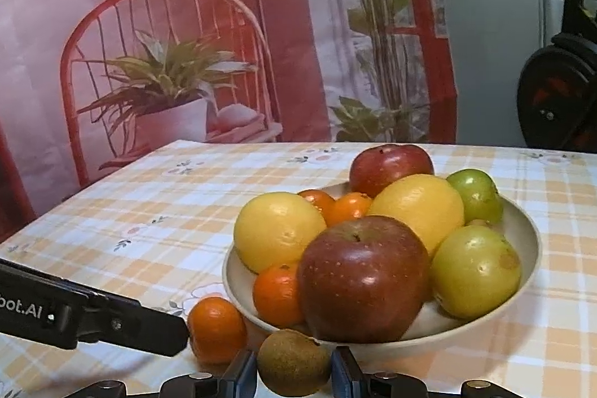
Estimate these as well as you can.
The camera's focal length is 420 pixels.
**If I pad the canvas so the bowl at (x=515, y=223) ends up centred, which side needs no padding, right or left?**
left

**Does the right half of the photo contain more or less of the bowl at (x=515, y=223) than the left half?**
more

